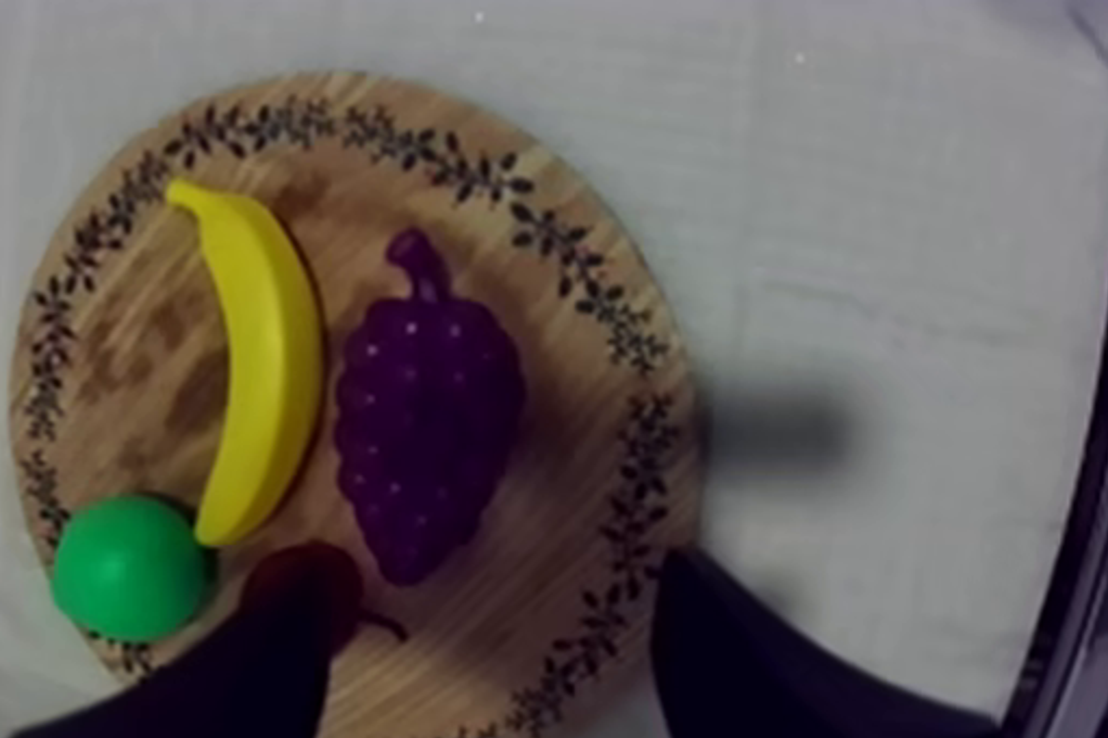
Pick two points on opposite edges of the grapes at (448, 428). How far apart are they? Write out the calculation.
True size: about 6.8 cm
Edges: (338, 378), (510, 456)
Size in pixels = sqrt((510 - 338)^2 + (456 - 378)^2) = 189 px
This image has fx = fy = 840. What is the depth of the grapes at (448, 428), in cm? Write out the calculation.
Depth = focal length * true size / size in pixels = 840 * 6.8 / 189 = 30.2 cm
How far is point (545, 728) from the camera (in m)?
0.342
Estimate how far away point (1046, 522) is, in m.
0.295
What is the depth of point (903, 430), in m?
0.304
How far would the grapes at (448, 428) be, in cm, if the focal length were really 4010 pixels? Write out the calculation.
Depth = focal length * true size / size in pixels = 4010 * 6.8 / 189 = 144.3 cm
